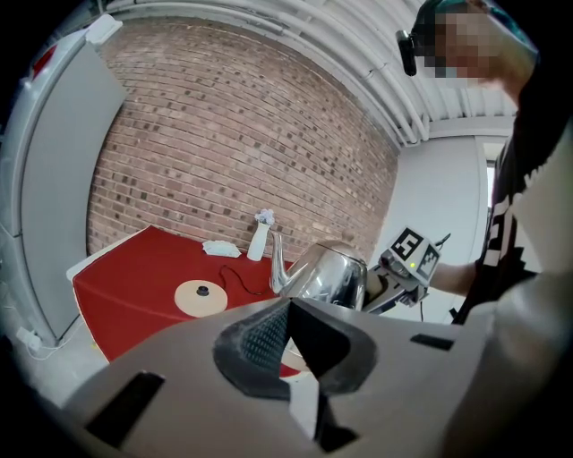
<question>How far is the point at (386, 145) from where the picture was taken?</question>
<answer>~132.8 cm</answer>
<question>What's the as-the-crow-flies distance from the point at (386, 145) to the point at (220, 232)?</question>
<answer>~207.1 cm</answer>
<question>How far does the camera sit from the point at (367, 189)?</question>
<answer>~128.5 cm</answer>
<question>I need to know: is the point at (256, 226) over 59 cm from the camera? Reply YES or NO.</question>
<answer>YES</answer>
